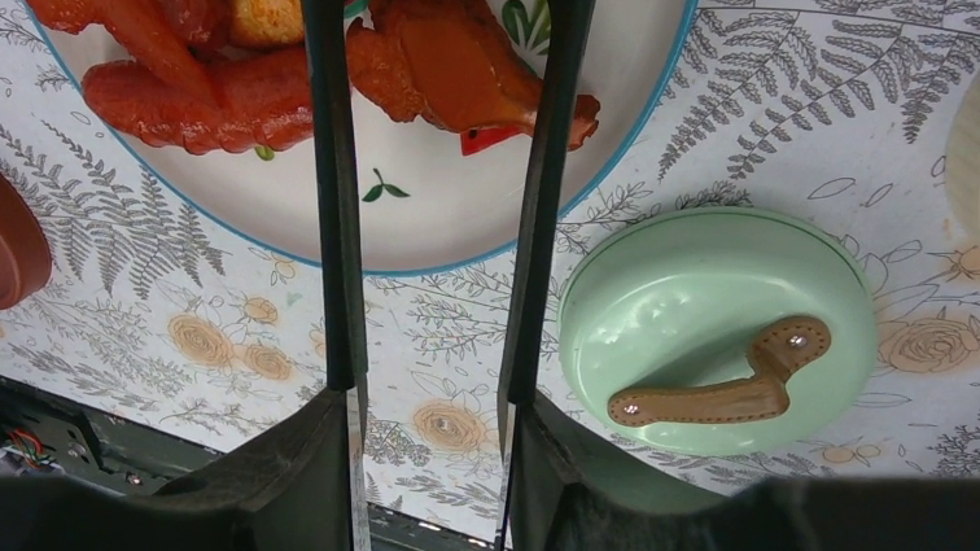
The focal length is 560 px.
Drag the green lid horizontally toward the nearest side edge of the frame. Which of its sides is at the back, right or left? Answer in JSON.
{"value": "left"}
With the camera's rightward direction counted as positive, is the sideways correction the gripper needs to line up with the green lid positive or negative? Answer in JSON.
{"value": "positive"}
